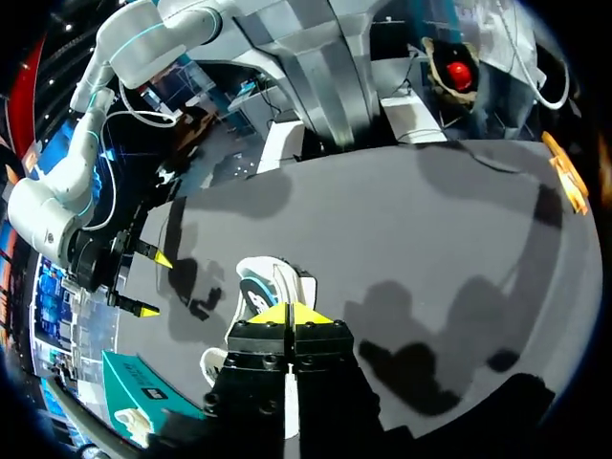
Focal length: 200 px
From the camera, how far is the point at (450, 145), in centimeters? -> 31.8 centimeters
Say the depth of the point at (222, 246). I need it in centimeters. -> 45.4 centimeters
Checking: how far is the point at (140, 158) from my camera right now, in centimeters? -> 184.1 centimeters
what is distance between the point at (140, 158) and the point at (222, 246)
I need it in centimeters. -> 245.6 centimeters
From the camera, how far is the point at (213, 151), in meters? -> 2.477 meters
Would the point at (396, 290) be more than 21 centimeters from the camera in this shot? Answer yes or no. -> Yes
